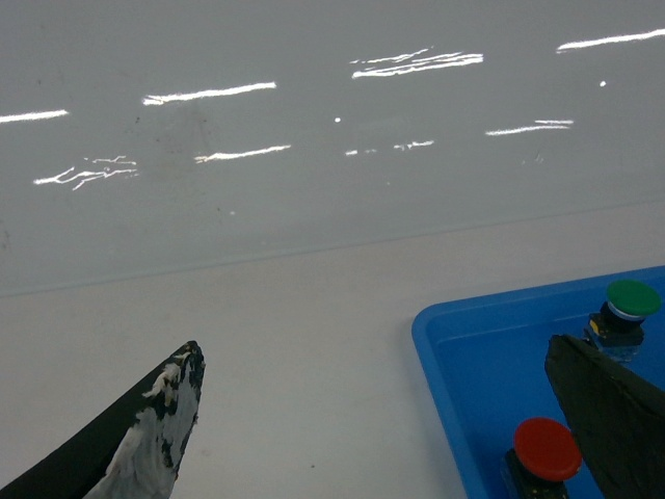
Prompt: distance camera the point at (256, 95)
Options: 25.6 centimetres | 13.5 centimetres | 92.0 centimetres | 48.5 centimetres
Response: 48.5 centimetres

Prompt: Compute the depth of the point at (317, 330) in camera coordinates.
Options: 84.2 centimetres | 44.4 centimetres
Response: 44.4 centimetres

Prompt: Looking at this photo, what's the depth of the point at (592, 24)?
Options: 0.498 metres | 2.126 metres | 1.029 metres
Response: 0.498 metres

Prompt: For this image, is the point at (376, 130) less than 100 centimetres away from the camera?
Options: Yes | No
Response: Yes

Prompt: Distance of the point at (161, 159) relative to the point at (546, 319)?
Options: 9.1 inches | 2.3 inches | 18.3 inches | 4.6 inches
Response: 18.3 inches

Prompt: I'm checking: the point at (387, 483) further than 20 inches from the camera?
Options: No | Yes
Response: No

